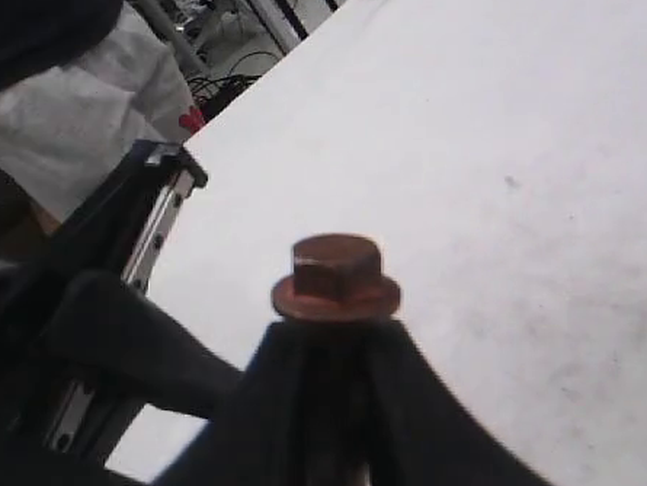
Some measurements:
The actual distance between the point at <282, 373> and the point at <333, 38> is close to 665 mm.
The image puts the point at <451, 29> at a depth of 612 mm.
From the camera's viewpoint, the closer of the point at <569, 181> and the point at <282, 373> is the point at <282, 373>.
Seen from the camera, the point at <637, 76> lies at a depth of 450 mm.
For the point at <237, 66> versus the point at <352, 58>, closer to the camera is the point at <352, 58>.
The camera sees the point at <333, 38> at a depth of 723 mm.
